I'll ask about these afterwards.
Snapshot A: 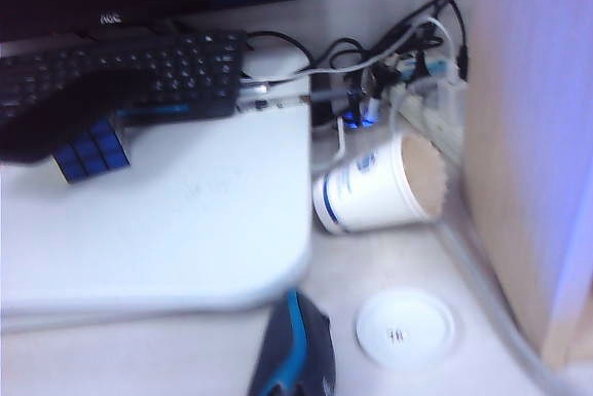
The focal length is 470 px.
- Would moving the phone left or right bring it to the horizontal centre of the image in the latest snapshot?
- Right.
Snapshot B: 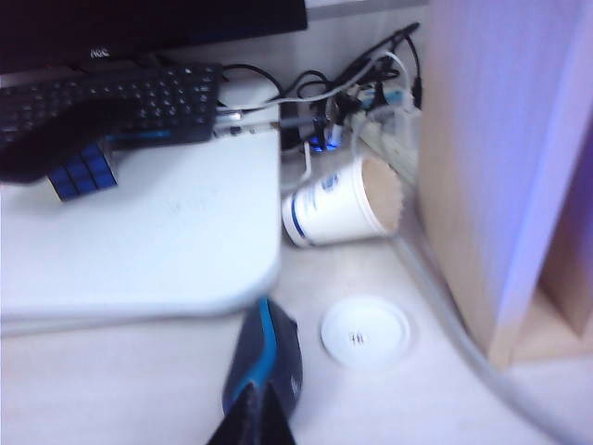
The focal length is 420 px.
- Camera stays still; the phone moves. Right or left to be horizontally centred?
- Right.
